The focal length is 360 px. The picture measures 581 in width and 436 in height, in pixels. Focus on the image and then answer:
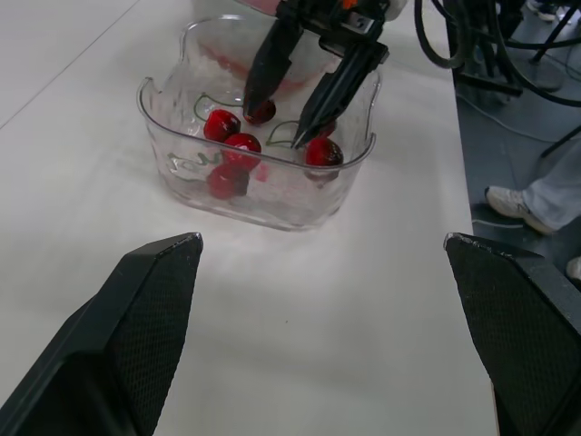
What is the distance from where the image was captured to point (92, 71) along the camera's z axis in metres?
0.339

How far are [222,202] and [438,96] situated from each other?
28.5cm

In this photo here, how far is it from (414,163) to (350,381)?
0.204m

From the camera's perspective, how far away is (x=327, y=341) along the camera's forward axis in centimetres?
21.7

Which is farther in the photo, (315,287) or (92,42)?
(92,42)

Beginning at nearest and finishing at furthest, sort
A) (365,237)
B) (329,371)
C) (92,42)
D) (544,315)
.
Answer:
(544,315)
(329,371)
(365,237)
(92,42)

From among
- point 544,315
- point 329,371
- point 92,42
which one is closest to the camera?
point 544,315

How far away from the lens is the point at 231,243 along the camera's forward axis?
0.823 feet

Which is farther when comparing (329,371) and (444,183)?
(444,183)

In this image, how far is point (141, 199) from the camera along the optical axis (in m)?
0.261

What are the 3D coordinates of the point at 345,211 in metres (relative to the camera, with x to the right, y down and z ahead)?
(0.041, -0.005, 0.282)

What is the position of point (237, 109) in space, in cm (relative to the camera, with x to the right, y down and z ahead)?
(-5.1, -9.9, 32.6)

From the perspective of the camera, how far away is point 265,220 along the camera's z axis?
0.267 m

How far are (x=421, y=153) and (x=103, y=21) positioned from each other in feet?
1.228

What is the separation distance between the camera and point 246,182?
23.9cm

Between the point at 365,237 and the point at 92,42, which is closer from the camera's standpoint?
the point at 365,237

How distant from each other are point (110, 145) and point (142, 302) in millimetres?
263

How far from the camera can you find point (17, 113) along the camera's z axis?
0.965 feet

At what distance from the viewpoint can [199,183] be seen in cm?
25.2

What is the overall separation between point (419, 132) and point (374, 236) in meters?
0.146

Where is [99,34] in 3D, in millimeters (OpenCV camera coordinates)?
(-209, -197, 380)

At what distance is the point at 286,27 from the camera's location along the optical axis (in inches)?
9.96

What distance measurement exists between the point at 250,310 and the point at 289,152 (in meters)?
0.143
